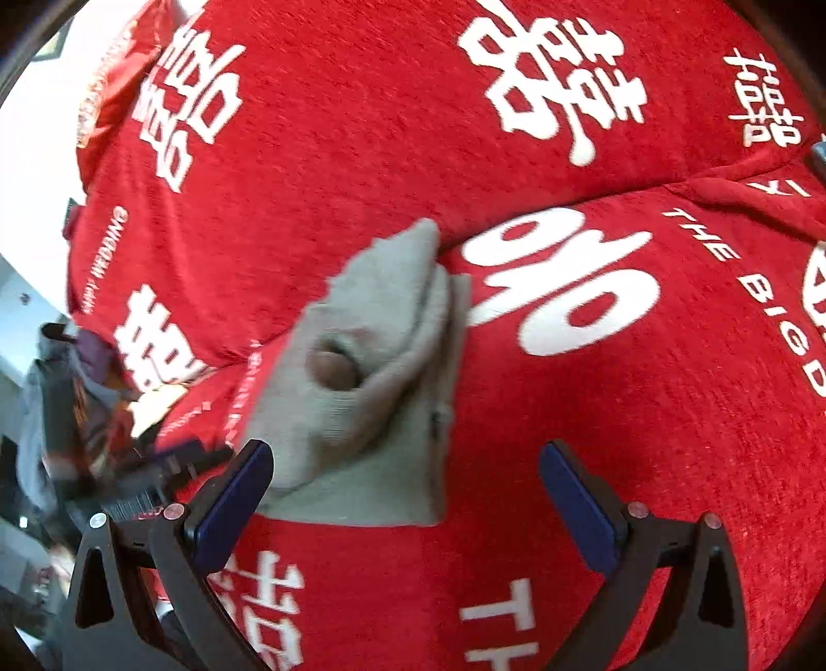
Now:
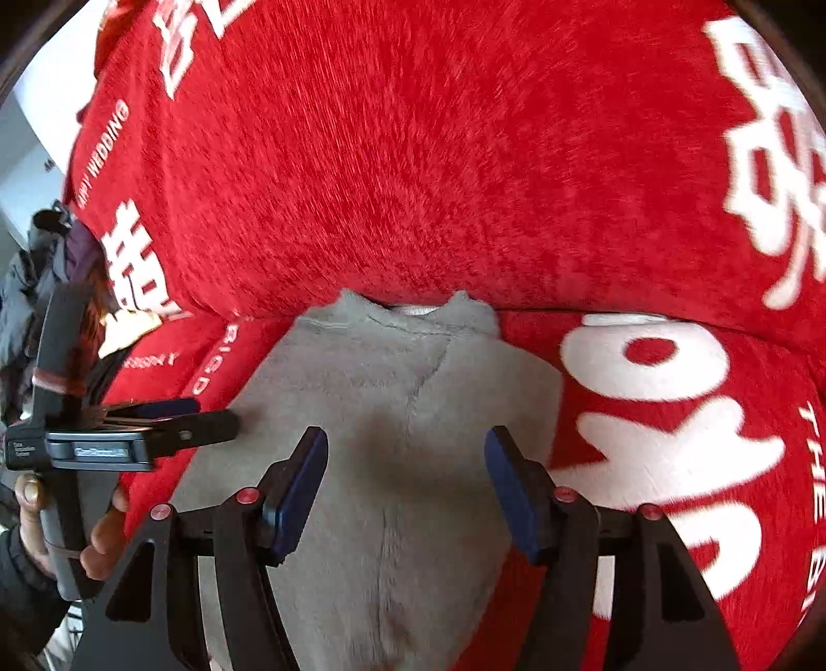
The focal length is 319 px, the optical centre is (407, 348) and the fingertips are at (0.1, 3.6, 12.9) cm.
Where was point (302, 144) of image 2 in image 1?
[285, 195]
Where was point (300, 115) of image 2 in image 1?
[280, 180]
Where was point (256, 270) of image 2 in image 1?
[268, 290]
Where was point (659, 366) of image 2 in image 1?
[528, 235]
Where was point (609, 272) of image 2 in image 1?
[465, 200]
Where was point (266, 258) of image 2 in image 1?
[274, 276]
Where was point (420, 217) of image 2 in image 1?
[360, 213]
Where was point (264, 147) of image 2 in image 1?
[261, 204]
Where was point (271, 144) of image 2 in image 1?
[265, 201]
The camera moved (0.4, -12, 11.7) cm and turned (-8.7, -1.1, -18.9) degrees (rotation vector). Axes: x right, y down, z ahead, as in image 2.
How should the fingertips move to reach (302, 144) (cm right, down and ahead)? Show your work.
Same point in image 1: (285, 195)
Lens distortion: too large to triangulate
Depth by eye ≈ 15.6 cm
Right of the camera ≈ -6.3 cm
Down from the camera ≈ -12.4 cm
Offset = (right, down, depth) - fingertips = (-6.3, -12.4, 15.6) - (0.1, 3.6, 12.9) = (-6.4, -16.0, 2.7) cm
Between the fingers? no
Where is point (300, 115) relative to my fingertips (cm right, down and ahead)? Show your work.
Same point in image 1: (280, 180)
Lens distortion: too large to triangulate
Depth by eye ≈ 14.3 cm
Right of the camera ≈ -6.3 cm
Down from the camera ≈ -13.7 cm
Offset = (right, down, depth) - fingertips = (-6.3, -13.7, 14.3) - (0.1, 3.6, 12.9) = (-6.4, -17.3, 1.4) cm
Between the fingers? no
